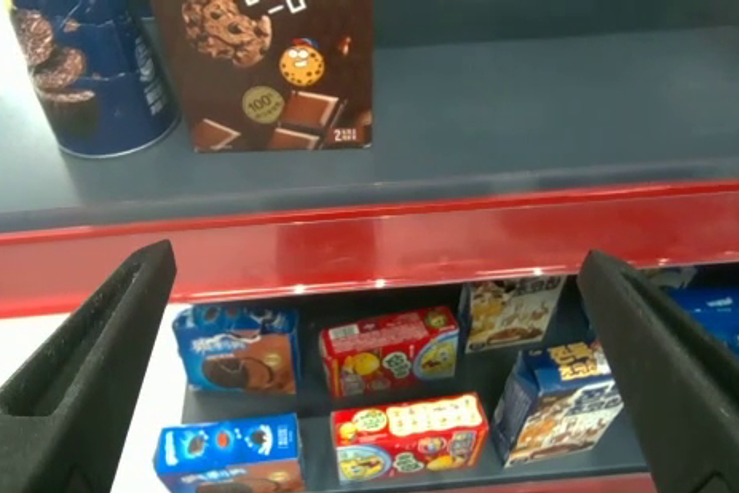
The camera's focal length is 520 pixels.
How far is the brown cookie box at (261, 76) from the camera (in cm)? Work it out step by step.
True size ≈ 8.9 cm
Edges: (171, 76), (372, 76)
Apparent size = 372 - 171 = 201 px
Distance = focal length · true size / apparent size = 520 · 8.9 / 201 = 23.0 cm
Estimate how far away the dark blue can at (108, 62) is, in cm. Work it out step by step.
True size ≈ 5.6 cm
Edges: (35, 88), (150, 49)
Apparent size = √((150 - 35)² + (88 - 49)²) = 121 px
Distance = focal length · true size / apparent size = 520 · 5.6 / 121 = 24.1 cm
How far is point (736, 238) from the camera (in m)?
0.25
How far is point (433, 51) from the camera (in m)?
0.32
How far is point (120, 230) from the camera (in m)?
0.23
